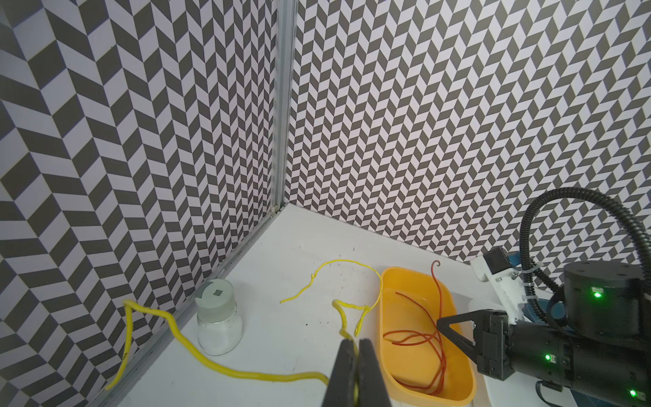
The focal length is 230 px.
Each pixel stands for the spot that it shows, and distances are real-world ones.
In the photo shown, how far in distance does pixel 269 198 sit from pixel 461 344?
0.64 m

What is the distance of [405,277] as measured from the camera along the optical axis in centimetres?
55.3

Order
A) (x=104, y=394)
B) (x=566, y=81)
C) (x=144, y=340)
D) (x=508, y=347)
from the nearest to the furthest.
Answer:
(x=508, y=347) → (x=104, y=394) → (x=144, y=340) → (x=566, y=81)

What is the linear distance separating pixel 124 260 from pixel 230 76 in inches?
13.09

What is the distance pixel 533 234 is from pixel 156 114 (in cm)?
92.0

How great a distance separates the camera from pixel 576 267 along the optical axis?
230 millimetres

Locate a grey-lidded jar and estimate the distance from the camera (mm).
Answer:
(218, 317), 373 mm

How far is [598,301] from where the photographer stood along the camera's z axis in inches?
7.93

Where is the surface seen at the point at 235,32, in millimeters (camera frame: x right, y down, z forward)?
(-200, -310, 397)

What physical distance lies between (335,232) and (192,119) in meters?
0.45

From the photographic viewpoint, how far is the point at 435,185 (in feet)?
2.23

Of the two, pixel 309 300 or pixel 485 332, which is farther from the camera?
pixel 309 300

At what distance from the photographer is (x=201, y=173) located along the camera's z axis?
0.42 meters

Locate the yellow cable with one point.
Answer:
[268, 377]

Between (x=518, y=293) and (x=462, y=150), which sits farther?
(x=462, y=150)

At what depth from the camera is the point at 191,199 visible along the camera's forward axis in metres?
0.42

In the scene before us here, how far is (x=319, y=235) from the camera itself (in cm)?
67.0

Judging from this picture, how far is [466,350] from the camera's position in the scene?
0.30 metres

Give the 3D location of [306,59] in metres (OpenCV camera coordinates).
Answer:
(-0.112, -0.395, 0.590)
